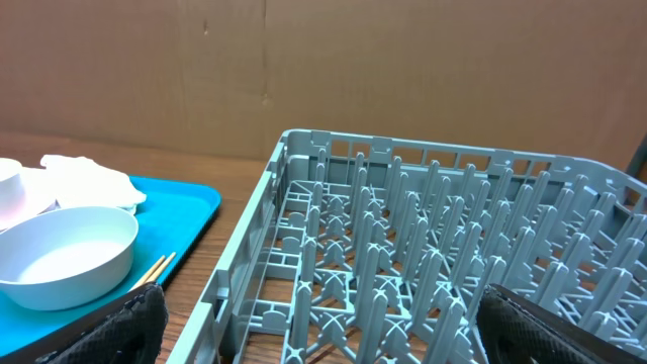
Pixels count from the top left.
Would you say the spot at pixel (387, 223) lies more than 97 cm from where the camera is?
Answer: Nope
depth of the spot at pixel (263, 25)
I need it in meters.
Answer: 0.532 m
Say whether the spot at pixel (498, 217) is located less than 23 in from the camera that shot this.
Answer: Yep
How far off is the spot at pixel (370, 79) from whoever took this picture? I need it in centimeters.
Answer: 55.5 cm
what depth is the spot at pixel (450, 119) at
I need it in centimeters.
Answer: 57.2 cm
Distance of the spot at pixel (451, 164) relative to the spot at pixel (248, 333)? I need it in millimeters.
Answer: 399 mm
